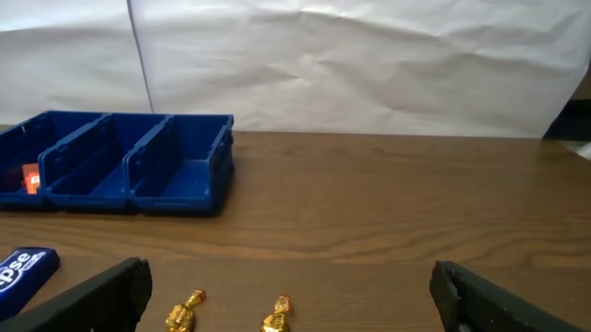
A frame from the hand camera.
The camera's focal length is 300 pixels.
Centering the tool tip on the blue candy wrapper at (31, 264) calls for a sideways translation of 24.8 cm left.
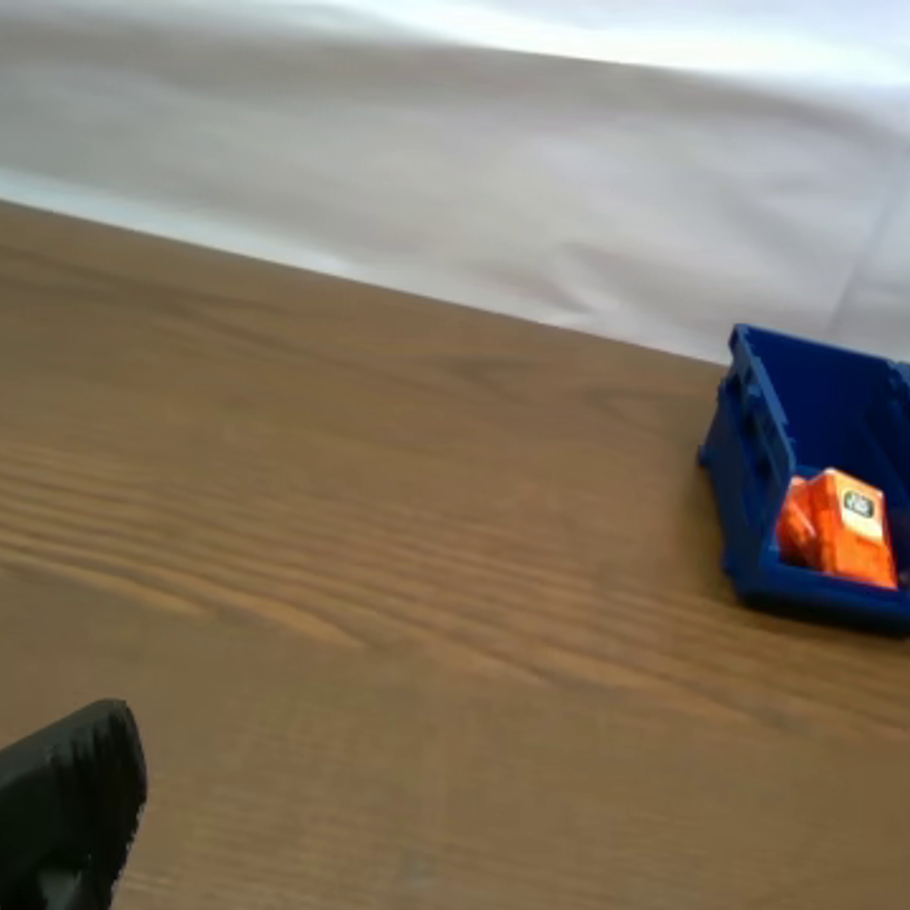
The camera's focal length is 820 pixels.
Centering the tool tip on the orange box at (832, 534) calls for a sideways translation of 12.9 cm right.
